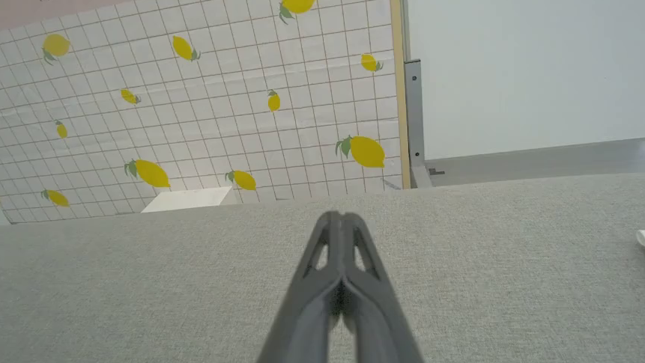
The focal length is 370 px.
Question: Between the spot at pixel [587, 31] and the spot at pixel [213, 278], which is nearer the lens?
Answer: The spot at pixel [213, 278].

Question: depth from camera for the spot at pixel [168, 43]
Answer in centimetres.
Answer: Around 84.8 cm.

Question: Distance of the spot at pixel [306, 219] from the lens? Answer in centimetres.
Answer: Around 38.2 cm.

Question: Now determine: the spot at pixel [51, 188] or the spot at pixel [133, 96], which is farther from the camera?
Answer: The spot at pixel [51, 188].

